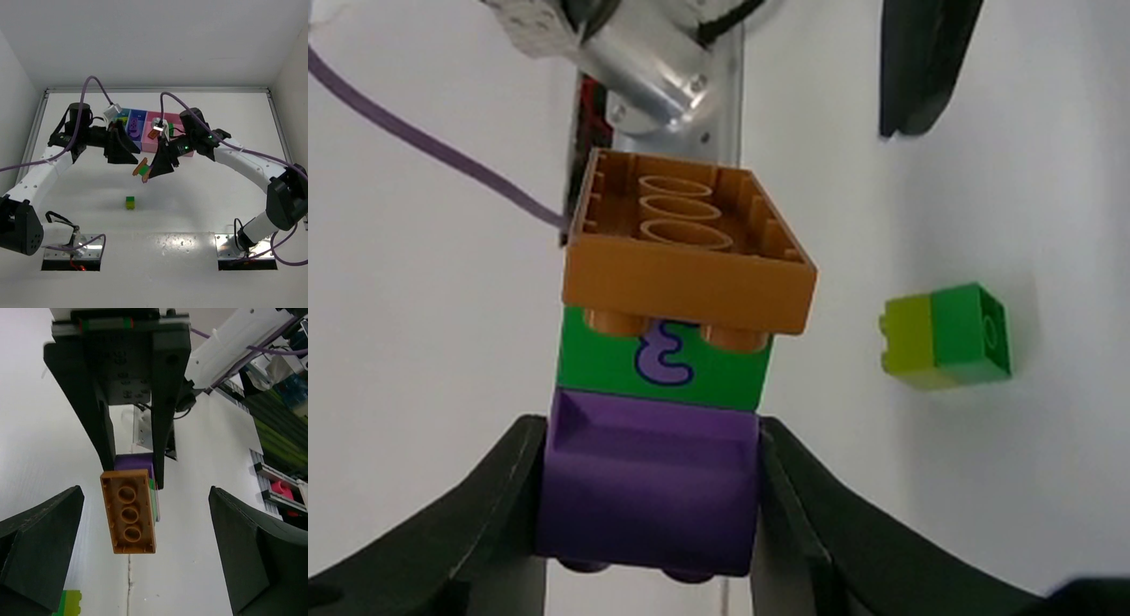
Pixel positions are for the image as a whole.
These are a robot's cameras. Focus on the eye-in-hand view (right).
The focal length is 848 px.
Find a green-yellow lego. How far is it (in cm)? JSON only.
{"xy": [946, 335], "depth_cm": 32.4}
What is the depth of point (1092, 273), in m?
0.32
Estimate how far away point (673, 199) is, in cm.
14.1
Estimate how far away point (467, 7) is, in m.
0.69
